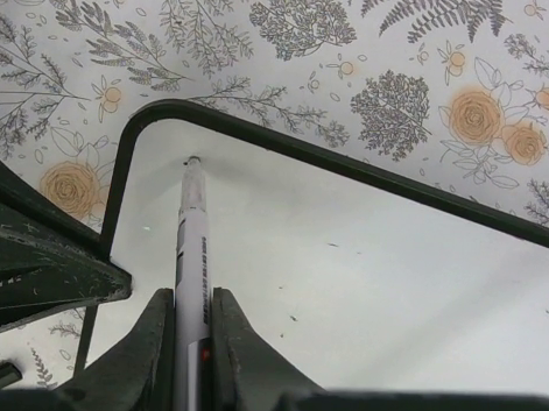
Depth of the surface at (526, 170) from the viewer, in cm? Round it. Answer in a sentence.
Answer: Along the camera's viewing axis, the surface at (526, 170) is 39 cm out.
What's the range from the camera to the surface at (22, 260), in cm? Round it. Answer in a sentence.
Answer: Measured from the camera, the surface at (22, 260) is 19 cm away.
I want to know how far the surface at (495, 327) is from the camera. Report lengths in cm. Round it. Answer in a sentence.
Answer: The range from the camera to the surface at (495, 327) is 22 cm.
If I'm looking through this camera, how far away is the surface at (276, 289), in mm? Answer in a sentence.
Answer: The surface at (276, 289) appears at a camera distance of 214 mm.
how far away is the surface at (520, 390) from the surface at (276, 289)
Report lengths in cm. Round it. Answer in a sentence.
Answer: In the real scene, the surface at (276, 289) and the surface at (520, 390) are separated by 13 cm, point to point.
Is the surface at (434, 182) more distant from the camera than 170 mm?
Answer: yes
